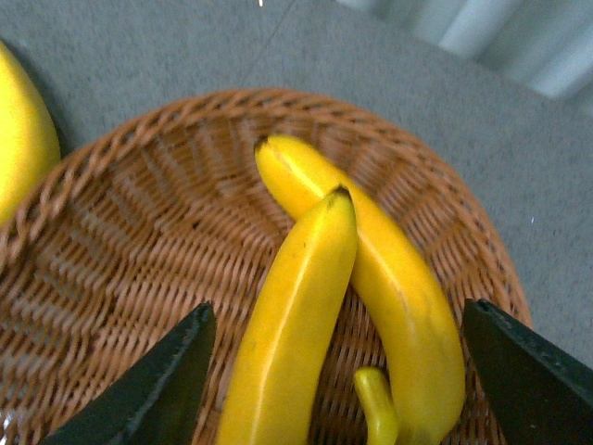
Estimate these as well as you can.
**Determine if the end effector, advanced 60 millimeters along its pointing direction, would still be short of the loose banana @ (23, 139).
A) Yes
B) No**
A) Yes

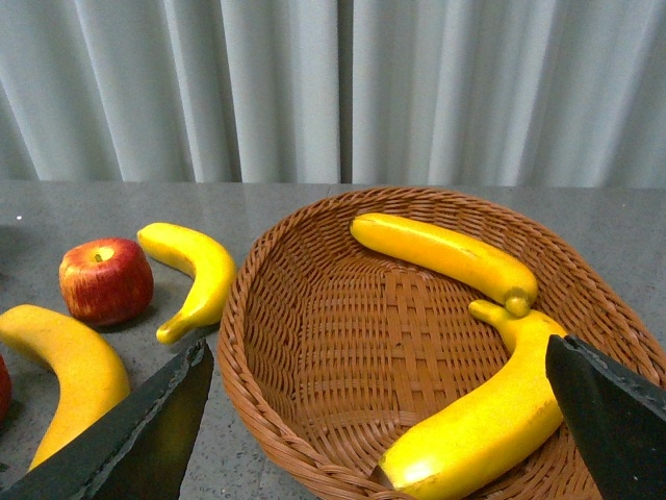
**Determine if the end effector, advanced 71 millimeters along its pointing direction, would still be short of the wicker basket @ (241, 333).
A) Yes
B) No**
A) Yes

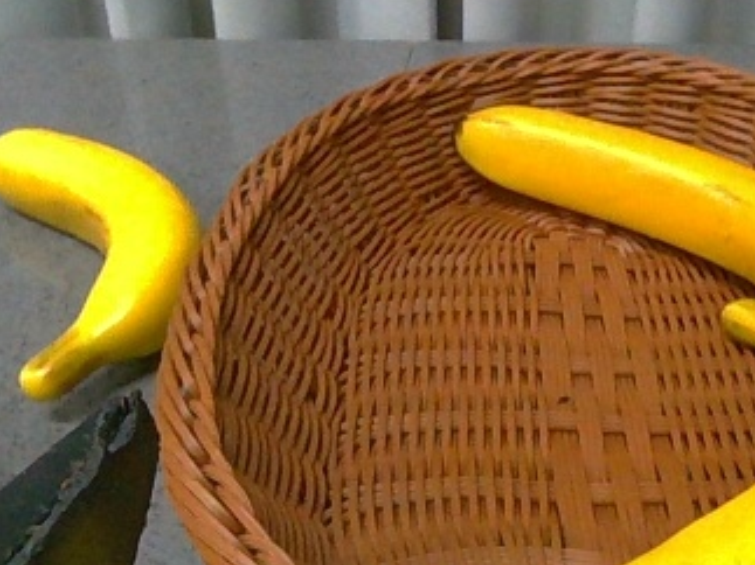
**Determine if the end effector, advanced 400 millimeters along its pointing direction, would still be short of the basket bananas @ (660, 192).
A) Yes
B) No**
B) No

